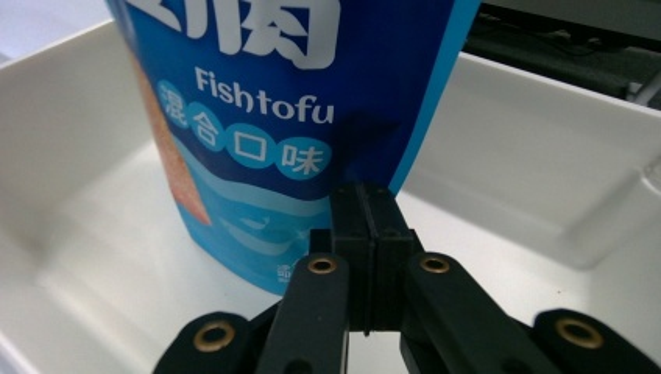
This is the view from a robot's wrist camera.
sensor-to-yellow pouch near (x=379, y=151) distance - No yellow pouch in this image.
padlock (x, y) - Padlock not visible.
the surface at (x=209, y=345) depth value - 5.3 centimeters.
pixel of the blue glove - Not in view.
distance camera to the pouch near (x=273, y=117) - 9.7 centimeters.
